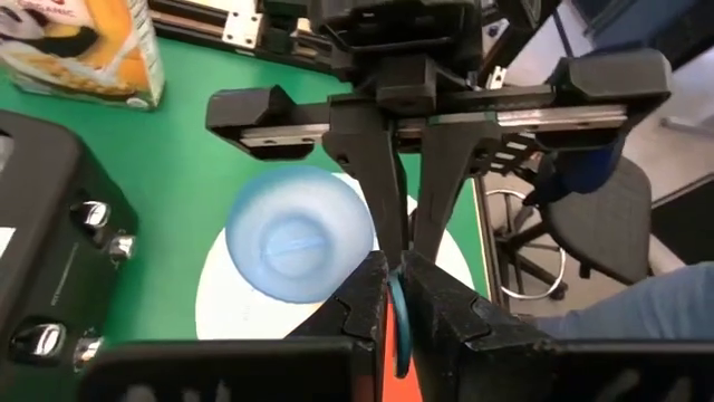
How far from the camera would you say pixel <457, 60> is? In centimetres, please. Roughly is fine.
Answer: About 15 centimeters.
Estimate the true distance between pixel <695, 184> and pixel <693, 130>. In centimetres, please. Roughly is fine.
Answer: Looks like 140 centimeters.
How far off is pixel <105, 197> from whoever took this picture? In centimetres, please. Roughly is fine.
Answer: About 34 centimeters.
